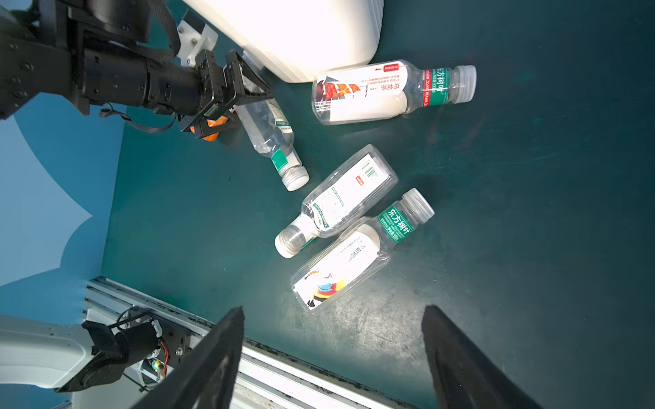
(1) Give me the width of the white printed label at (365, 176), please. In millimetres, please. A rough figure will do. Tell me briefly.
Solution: Best guess: 40 mm.
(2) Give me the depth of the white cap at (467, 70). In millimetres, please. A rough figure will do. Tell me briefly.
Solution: 270 mm, roughly.
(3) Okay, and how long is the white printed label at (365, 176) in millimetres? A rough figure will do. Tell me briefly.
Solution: About 113 mm, I think.
